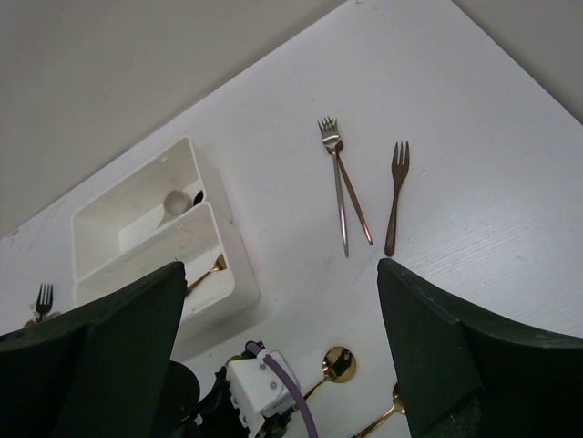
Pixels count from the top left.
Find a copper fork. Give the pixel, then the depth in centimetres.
<395, 195>, 48.2 cm
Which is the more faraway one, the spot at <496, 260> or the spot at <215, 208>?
The spot at <215, 208>
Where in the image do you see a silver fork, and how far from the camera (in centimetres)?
<338, 187>, 52.6 cm
